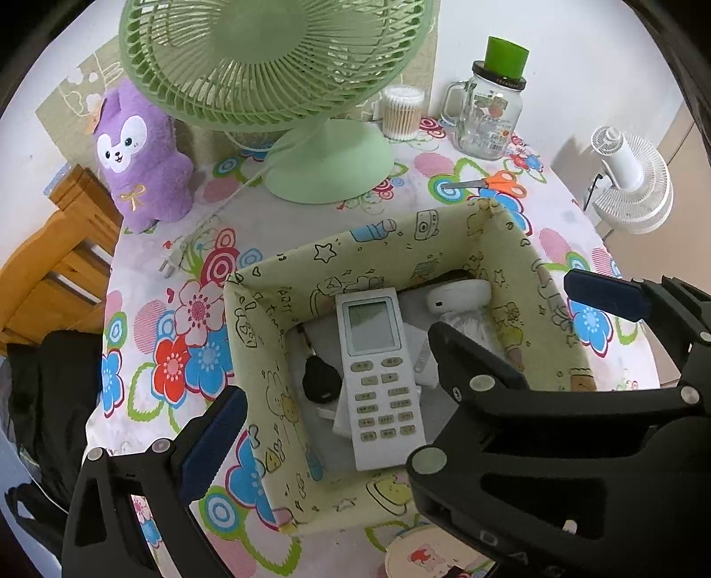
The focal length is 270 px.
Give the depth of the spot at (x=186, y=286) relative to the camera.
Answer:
26.1 cm.
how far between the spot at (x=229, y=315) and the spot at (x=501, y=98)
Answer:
Around 37.2 cm, point to point.
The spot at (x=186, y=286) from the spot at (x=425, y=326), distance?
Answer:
My estimate is 25.5 cm.
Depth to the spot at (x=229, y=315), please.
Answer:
14.2 cm, roughly.
